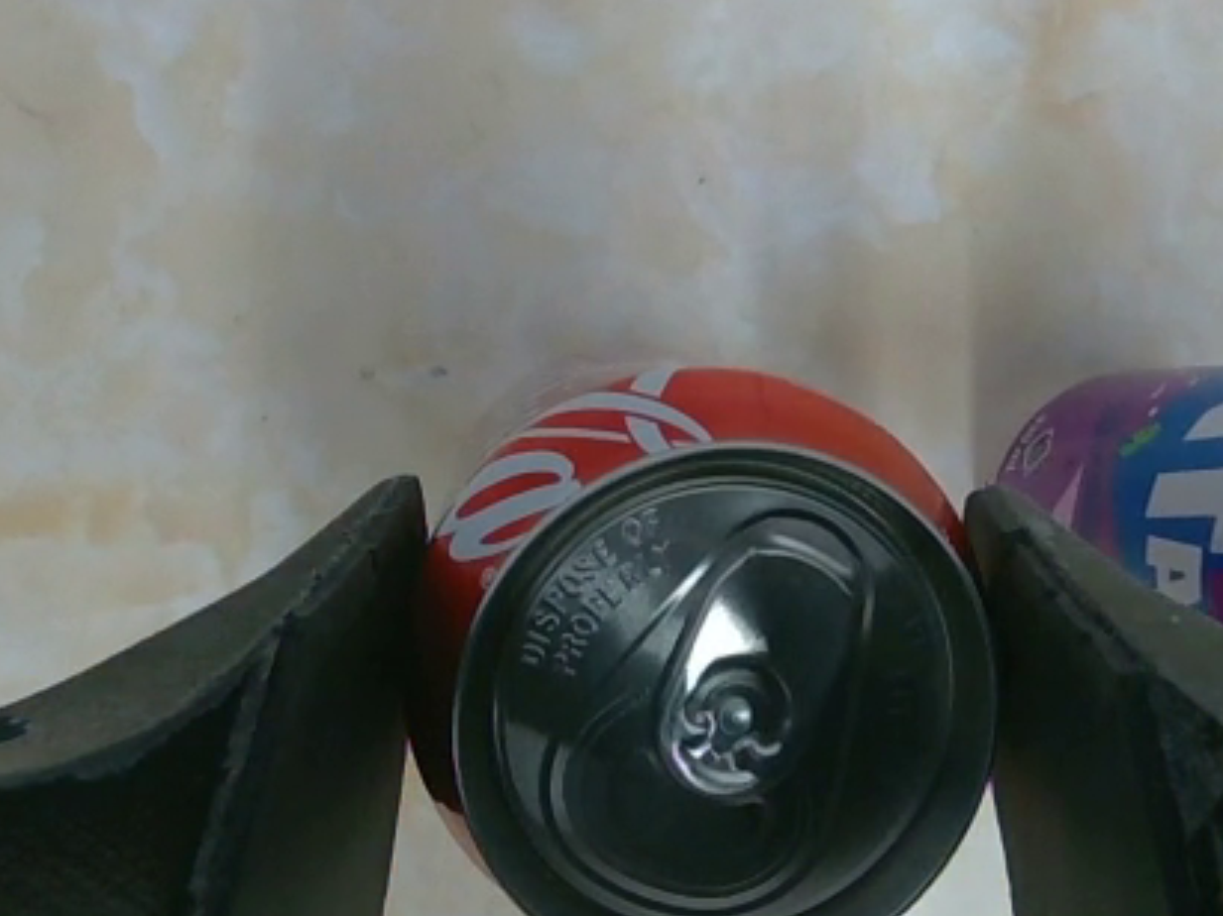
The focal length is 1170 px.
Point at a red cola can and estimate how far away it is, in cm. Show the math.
Location: (700, 721)
Endpoints: (418, 678), (992, 678)
Size in the image = 992 - 418 = 574 px
Actual size ~ 5.9 cm
Depth = focal length * actual size / size in the image = 1170 * 5.9 / 574 = 12.0 cm
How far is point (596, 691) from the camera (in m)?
0.110
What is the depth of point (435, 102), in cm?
24.2
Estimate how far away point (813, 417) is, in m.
0.121
